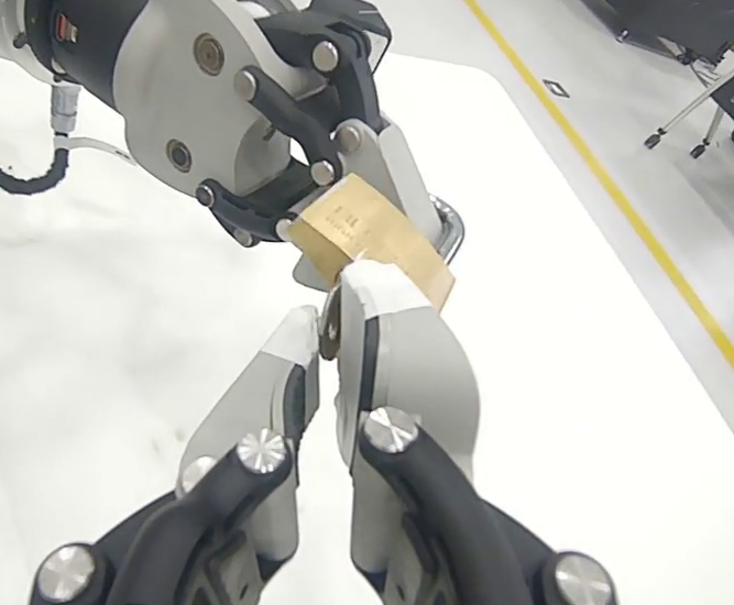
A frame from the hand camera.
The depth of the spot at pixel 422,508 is 0.08 m.
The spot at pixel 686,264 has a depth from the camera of 1.98 m.
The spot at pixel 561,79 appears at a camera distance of 2.55 m.
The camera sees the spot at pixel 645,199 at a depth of 2.14 m.
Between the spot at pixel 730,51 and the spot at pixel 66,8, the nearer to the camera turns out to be the spot at pixel 66,8.
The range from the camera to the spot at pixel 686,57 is 3.56 m.
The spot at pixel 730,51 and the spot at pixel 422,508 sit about 4.96 m from each other.
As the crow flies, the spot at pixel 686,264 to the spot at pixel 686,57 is 2.33 m.
